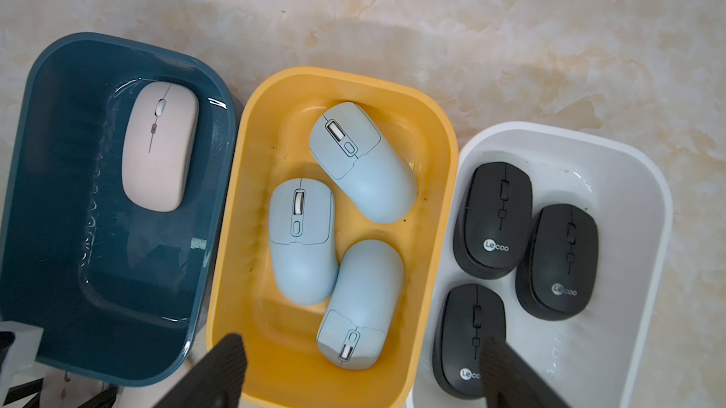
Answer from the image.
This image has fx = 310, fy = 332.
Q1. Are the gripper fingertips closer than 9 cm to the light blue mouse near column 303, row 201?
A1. no

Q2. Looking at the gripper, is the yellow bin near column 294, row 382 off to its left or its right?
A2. left

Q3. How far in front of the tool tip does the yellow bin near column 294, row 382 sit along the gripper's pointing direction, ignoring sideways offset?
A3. 10.0 cm

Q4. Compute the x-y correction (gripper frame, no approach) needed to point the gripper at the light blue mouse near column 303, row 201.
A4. 5.4 cm to the left / 4.5 cm down

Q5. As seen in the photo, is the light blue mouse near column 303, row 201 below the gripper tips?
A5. no

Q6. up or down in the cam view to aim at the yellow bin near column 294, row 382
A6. down

